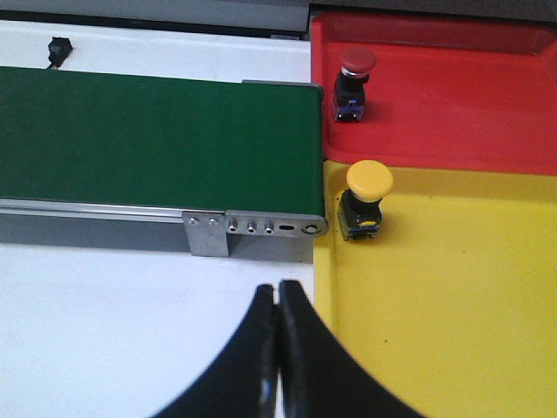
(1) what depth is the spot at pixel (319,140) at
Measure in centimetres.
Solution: 37.8
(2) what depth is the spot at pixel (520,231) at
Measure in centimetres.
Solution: 40.7
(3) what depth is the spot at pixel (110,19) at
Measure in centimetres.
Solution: 57.4
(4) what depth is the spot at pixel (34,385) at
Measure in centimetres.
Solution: 31.6
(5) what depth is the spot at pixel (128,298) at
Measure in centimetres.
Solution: 35.8
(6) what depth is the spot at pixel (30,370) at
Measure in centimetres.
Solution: 32.1
